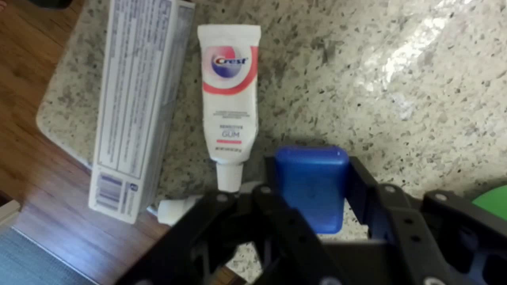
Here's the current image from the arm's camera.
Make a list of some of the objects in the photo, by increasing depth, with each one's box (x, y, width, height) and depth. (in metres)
white toothpaste box: [89, 0, 105, 223], 0.149 m
white toothpaste tube: [198, 25, 63, 167], 0.170 m

